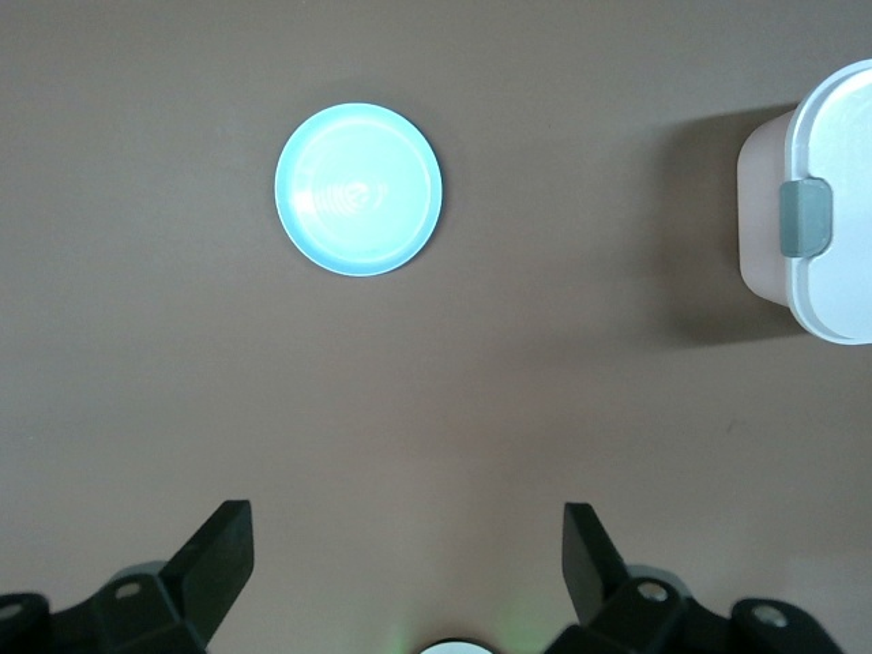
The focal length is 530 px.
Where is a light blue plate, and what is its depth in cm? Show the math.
Location: (359, 180)
Edges: (358, 104), (358, 275)
Span in pixels = 275 - 104 = 171 px
Real span ≈ 18.5 cm
Distance = focal length · real span / span in pixels = 530 · 18.5 / 171 = 57.3 cm
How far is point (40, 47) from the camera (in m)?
0.573
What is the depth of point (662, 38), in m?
0.557
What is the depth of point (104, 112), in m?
0.586
